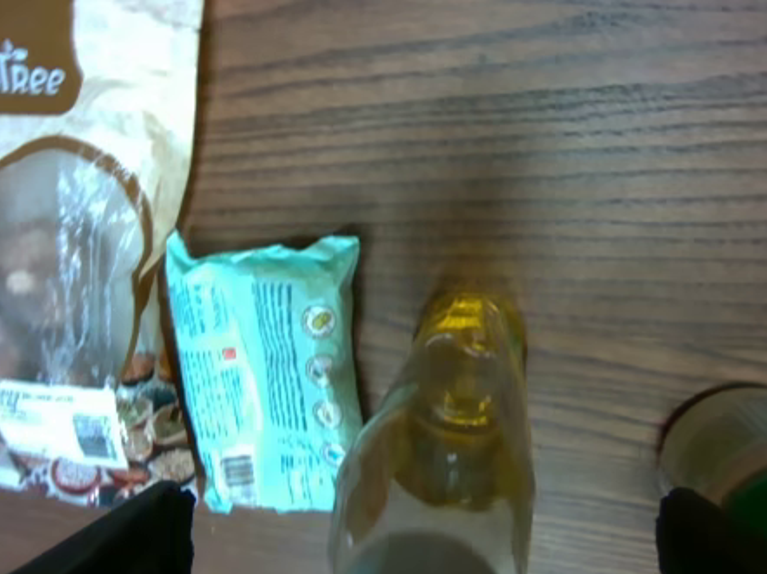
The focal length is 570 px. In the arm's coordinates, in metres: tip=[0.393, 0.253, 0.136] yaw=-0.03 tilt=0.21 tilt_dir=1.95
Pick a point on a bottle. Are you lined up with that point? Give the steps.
Bottle: at (434, 488)
Going straight down, the gripper lands at: (439, 509)
Gap right in the image ≈ -0.002 m
Gap up in the image ≈ -0.002 m
Image right, in the arm's axes = (cos(yaw), sin(yaw)) = (cos(-0.03), sin(-0.03)) = (1.000, -0.030)
Image up, in the arm's axes = (-sin(yaw), cos(yaw)) = (0.030, 1.000)
Move = gap right · image right + gap up · image up = -0.002 · (1.000, -0.030) + (-0.002) · (0.030, 1.000) = (-0.002, -0.002) m
New position = tip + move = (0.393, 0.253) + (-0.002, -0.002) = (0.391, 0.251) m
Distance to move = √((-0.002)² + (-0.002)²) = 0.003 m
Lined up (within 0.02 m)? 0.003 < 0.02, so yes
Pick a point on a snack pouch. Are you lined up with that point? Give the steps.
Snack pouch: at (261, 302)
Going straight down, the gripper lands at: (439, 509)
Gap right in the image ≈ -0.077 m
Gap up in the image ≈ 0.009 m
Image right, in the arm's axes = (cos(yaw), sin(yaw)) = (cos(-0.03), sin(-0.03)) = (1.000, -0.030)
Image up, in the arm's axes = (-sin(yaw), cos(yaw)) = (0.030, 1.000)
Move = gap right · image right + gap up · image up = -0.077 · (1.000, -0.030) + 0.009 · (0.030, 1.000) = (-0.077, 0.011) m
New position = tip + move = (0.393, 0.253) + (-0.077, 0.011) = (0.316, 0.264) m
Distance to move = √((-0.077)² + 0.011²) = 0.078 m
Lined up (within 0.02 m)? 0.078 ≥ 0.02, so no
